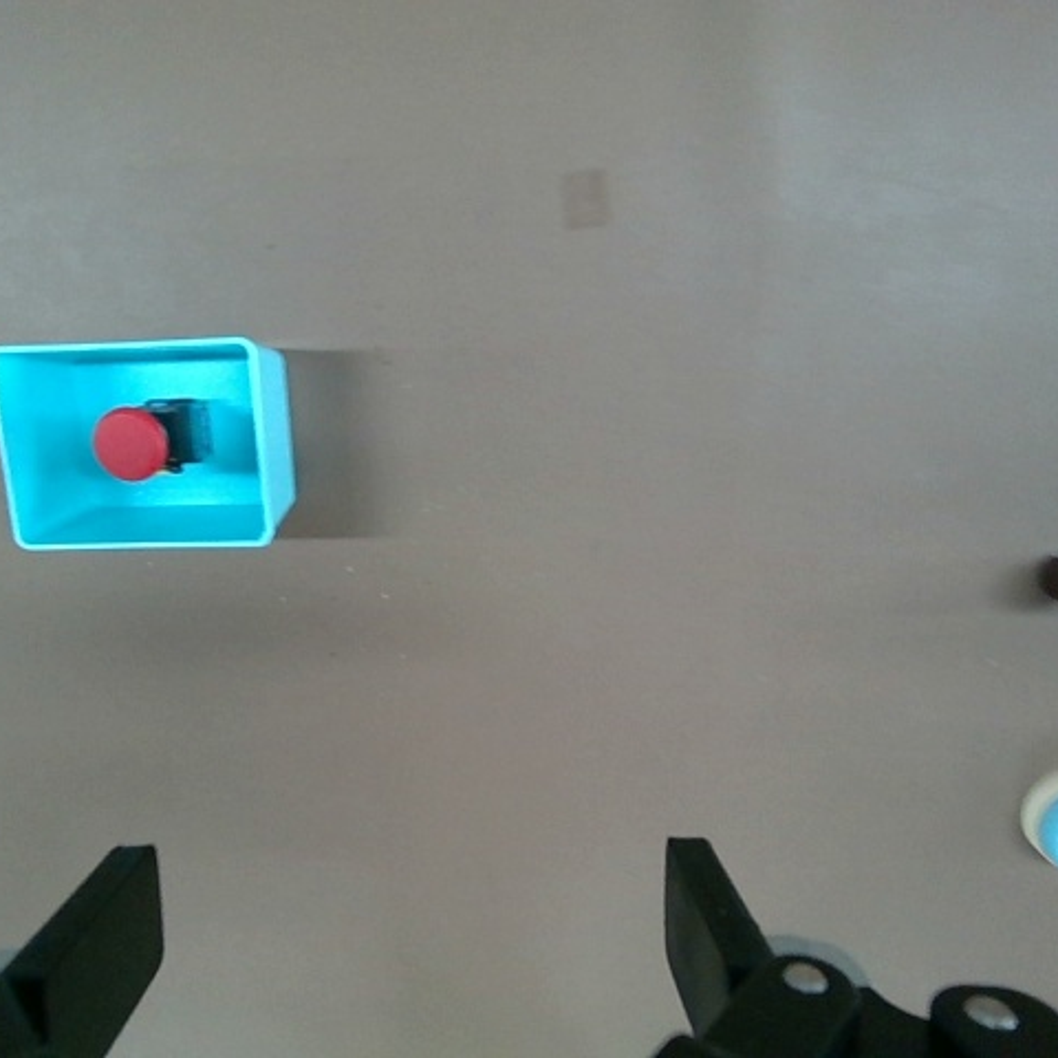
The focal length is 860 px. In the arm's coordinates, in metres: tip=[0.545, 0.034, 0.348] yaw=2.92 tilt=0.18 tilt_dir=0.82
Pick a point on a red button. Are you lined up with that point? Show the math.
Red button: at (131, 444)
Where the gripper would land: (508, 499)
Offset right in the picture ≈ -0.191 m
Offset up in the picture ≈ 0.045 m
Picture right, in the arm's axes = (cos(yaw), sin(yaw)) = (cos(2.92), sin(2.92)) = (-0.976, 0.220)
Picture up, in the arm's axes = (-sin(yaw), cos(yaw)) = (-0.220, -0.976)
Move = offset right * picture right + offset up * picture up = -0.191 * (-0.976, 0.220) + 0.045 * (-0.220, -0.976) = (0.177, -0.086) m
Target = tip + move = (0.545, 0.034) + (0.177, -0.086) = (0.722, -0.052) m
Length of the move = sqrt(0.177^2 + (-0.086)^2) = 0.197 m
Lined up (within 0.02 m)? 0.197 >= 0.02, so no
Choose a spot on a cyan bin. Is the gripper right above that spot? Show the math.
Cyan bin: at (270, 441)
Where the gripper would land: (508, 499)
Offset right in the picture ≈ -0.125 m
Offset up in the picture ≈ 0.042 m
Picture right, in the arm's axes = (cos(yaw), sin(yaw)) = (cos(2.92), sin(2.92)) = (-0.976, 0.220)
Picture up, in the arm's axes = (-sin(yaw), cos(yaw)) = (-0.220, -0.976)
Move = offset right * picture right + offset up * picture up = -0.125 * (-0.976, 0.220) + 0.042 * (-0.220, -0.976) = (0.113, -0.068) m
Target = tip + move = (0.545, 0.034) + (0.113, -0.068) = (0.658, -0.034) m
Length of the move = sqrt(0.113^2 + (-0.068)^2) = 0.132 m
Lined up (within 0.02 m)? 0.132 >= 0.02, so no
